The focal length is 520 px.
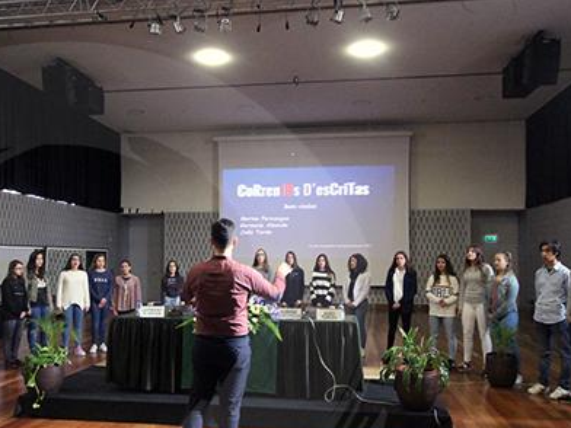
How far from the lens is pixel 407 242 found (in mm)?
11233

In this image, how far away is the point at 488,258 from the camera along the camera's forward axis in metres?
12.1

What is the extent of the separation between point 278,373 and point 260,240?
23.3 ft

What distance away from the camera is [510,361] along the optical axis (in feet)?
17.0

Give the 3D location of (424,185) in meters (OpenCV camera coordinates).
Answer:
(3.05, -0.61, 11.71)

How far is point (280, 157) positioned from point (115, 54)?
4740mm

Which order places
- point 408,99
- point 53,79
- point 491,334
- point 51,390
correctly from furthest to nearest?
point 408,99 → point 53,79 → point 491,334 → point 51,390

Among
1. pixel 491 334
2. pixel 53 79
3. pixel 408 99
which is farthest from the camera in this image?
pixel 408 99

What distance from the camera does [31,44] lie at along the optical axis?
7142mm

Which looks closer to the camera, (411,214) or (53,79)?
(53,79)

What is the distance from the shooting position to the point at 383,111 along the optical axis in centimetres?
1072

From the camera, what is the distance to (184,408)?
3.99 meters

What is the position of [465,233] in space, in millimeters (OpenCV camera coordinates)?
(3903, 450, 11579)

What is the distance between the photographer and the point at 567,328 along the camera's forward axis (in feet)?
15.8

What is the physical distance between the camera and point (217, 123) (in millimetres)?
11545

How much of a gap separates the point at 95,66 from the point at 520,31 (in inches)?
238

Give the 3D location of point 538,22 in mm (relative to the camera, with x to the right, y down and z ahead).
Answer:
(3098, -2347, 6665)

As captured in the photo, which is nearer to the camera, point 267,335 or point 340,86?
point 267,335

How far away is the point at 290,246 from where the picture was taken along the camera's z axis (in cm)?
1129

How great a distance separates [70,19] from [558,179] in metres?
8.40

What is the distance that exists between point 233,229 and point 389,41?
5055 mm

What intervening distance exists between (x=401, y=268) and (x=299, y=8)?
3.28m

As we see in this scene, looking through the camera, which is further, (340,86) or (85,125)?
(85,125)
